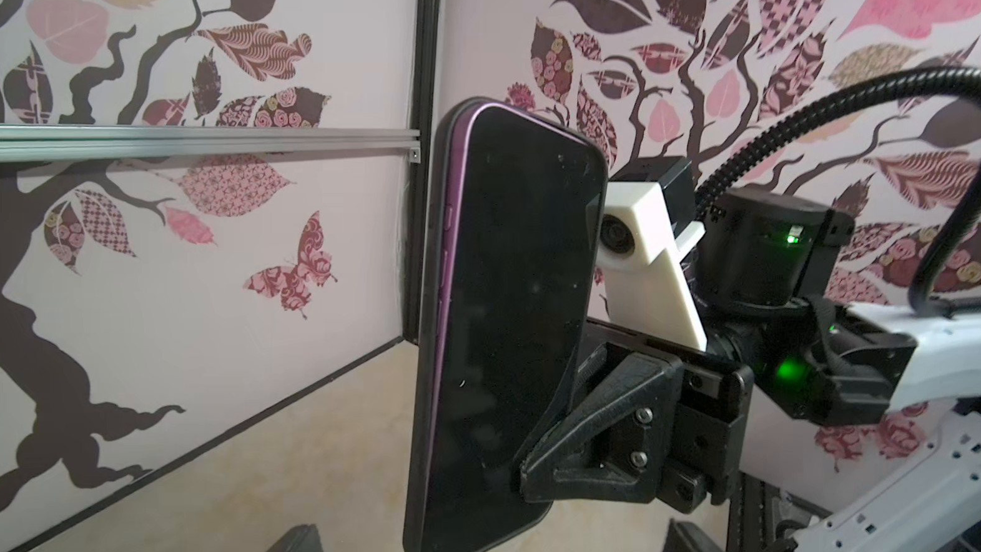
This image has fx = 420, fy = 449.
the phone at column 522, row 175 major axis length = 148 millimetres
